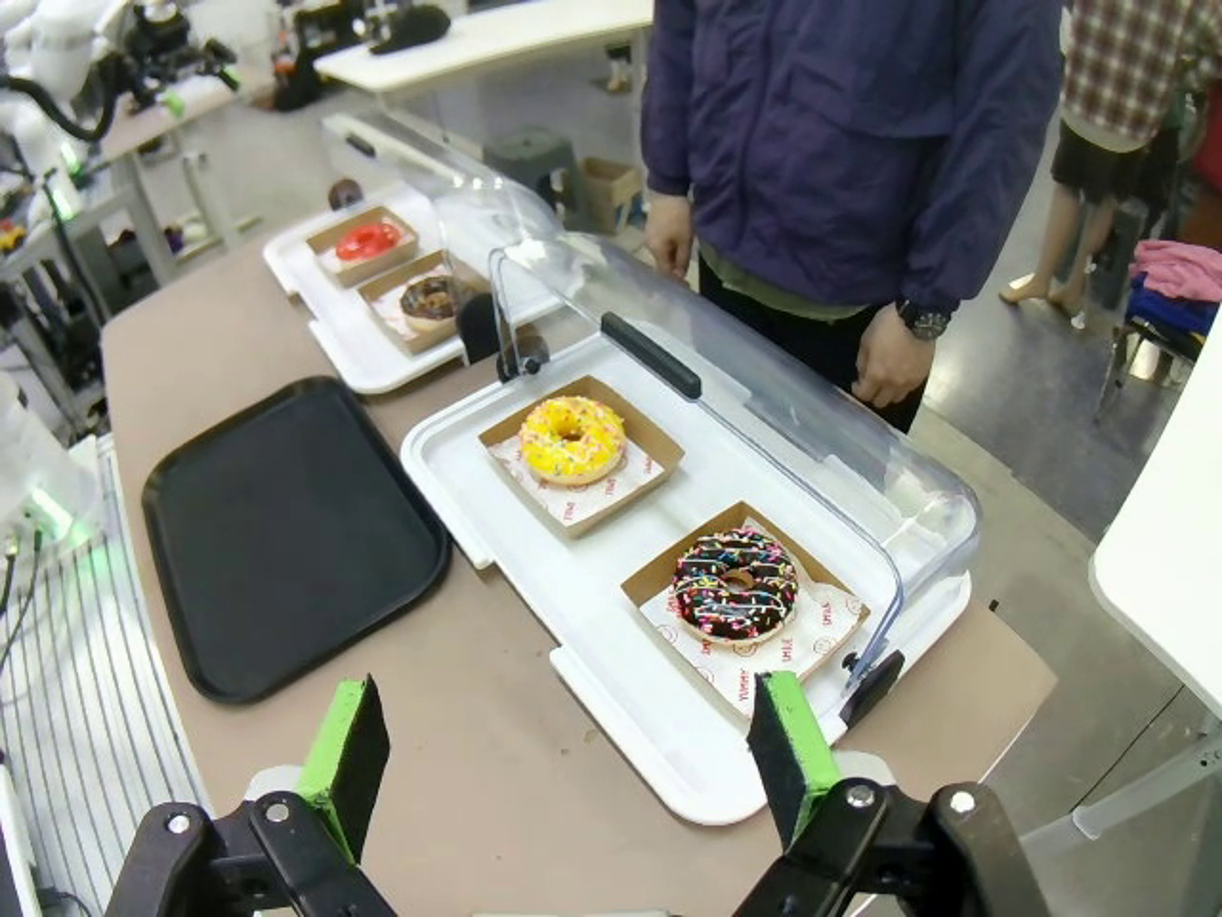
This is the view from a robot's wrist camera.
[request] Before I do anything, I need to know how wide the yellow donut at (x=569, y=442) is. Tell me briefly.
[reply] The width of the yellow donut at (x=569, y=442) is 92 mm.
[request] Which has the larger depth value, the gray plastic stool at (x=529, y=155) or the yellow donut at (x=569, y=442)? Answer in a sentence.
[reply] Comparing how far the gray plastic stool at (x=529, y=155) and the yellow donut at (x=569, y=442) are from the camera, the farther is the gray plastic stool.
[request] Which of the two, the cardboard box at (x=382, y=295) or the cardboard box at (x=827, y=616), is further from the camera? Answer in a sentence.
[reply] Of the cardboard box at (x=382, y=295) and the cardboard box at (x=827, y=616), the one with the larger depth is the cardboard box at (x=382, y=295).
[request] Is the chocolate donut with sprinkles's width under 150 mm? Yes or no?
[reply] Yes
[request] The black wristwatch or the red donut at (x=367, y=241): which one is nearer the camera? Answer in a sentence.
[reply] Between the black wristwatch and the red donut at (x=367, y=241), the one more in the foreground is the black wristwatch.
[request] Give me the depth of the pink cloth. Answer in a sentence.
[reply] The pink cloth appears at a camera distance of 1348 mm.
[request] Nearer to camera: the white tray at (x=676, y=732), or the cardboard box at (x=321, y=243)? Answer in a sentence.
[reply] In this photo, of the white tray at (x=676, y=732) and the cardboard box at (x=321, y=243), the one closer to the camera is the white tray.
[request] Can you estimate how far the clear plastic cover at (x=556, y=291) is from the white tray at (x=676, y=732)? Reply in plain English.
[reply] Straight-line distance, the white tray at (x=676, y=732) to the clear plastic cover at (x=556, y=291): 344 mm.
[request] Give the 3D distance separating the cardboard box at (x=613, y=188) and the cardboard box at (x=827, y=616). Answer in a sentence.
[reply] The segment joining the cardboard box at (x=613, y=188) and the cardboard box at (x=827, y=616) has a length of 2428 mm.
